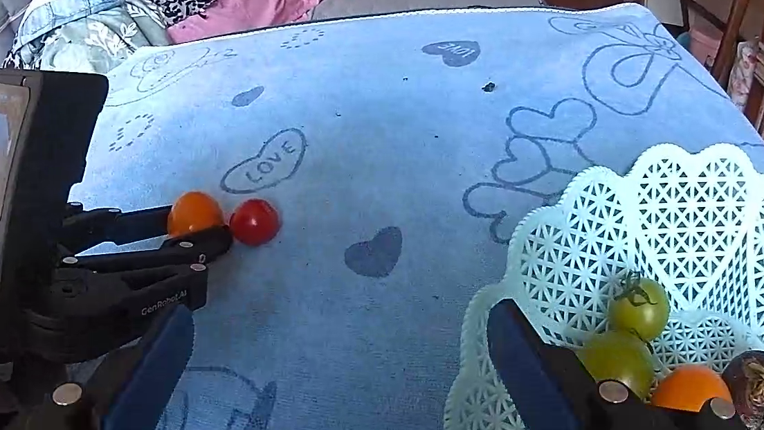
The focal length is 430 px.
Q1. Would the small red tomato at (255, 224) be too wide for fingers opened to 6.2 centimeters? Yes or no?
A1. No

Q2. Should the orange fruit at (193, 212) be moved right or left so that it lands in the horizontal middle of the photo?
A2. Right

